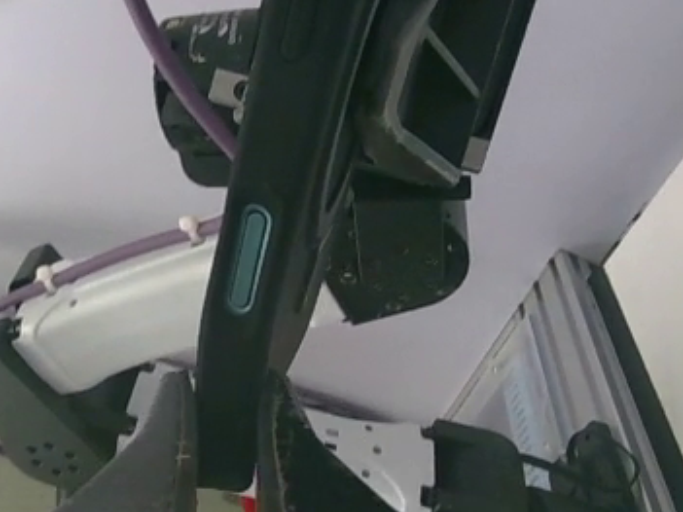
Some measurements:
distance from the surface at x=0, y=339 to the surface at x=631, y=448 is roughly 16.7 in
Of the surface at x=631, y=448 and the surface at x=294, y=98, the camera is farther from the surface at x=631, y=448.
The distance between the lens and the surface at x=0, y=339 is 14.9 in.
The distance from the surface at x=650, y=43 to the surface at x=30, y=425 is 21.8 in.
